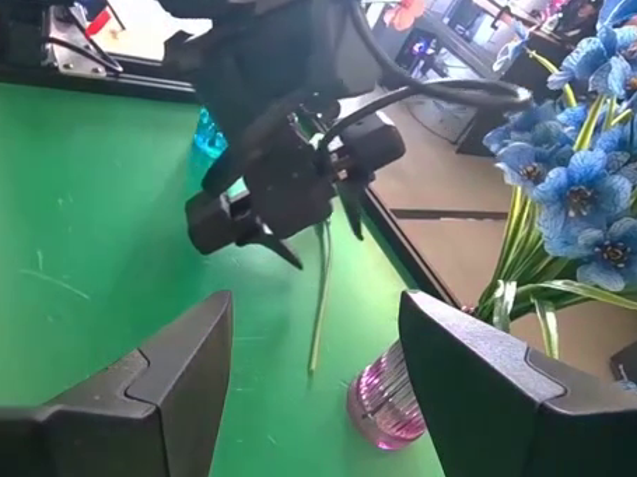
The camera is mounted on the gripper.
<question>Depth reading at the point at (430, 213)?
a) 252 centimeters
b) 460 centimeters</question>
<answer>a) 252 centimeters</answer>
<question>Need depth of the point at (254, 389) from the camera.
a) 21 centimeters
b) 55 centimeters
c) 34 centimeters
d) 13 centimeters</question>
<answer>c) 34 centimeters</answer>
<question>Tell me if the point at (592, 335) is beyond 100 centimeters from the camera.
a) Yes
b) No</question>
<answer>a) Yes</answer>
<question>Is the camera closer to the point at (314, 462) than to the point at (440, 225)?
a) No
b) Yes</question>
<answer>b) Yes</answer>
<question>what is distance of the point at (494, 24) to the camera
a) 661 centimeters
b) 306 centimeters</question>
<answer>b) 306 centimeters</answer>
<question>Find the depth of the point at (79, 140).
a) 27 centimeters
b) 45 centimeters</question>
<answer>b) 45 centimeters</answer>
